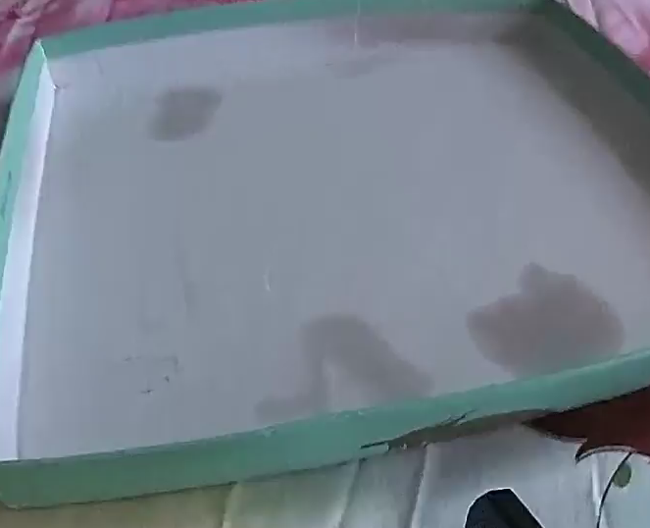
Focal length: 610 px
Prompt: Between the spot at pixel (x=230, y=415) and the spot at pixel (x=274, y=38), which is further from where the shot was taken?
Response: The spot at pixel (x=274, y=38)

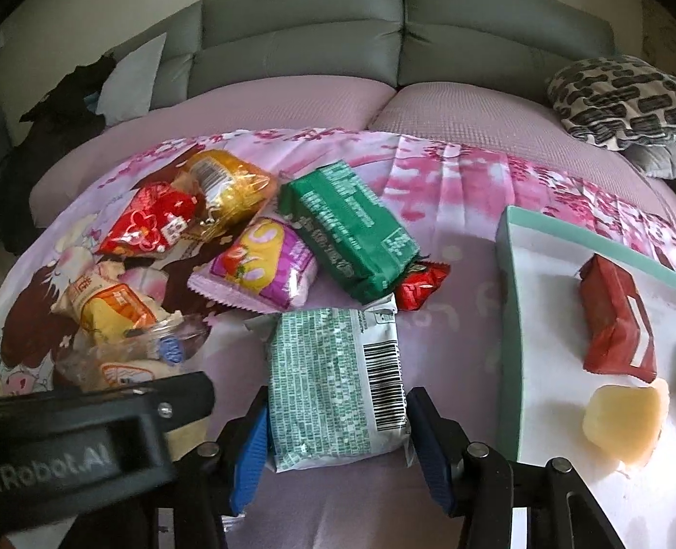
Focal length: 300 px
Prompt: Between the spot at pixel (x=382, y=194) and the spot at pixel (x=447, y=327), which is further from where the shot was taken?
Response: The spot at pixel (x=382, y=194)

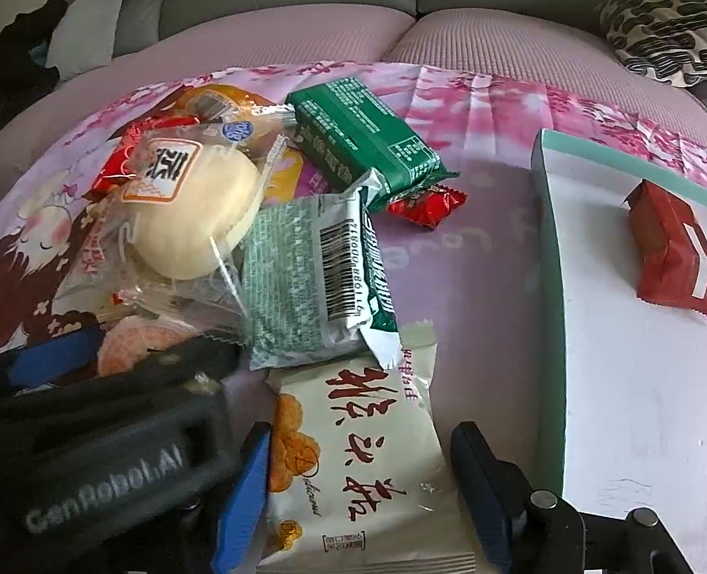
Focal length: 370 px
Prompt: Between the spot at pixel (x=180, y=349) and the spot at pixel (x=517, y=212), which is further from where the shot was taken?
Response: The spot at pixel (x=517, y=212)

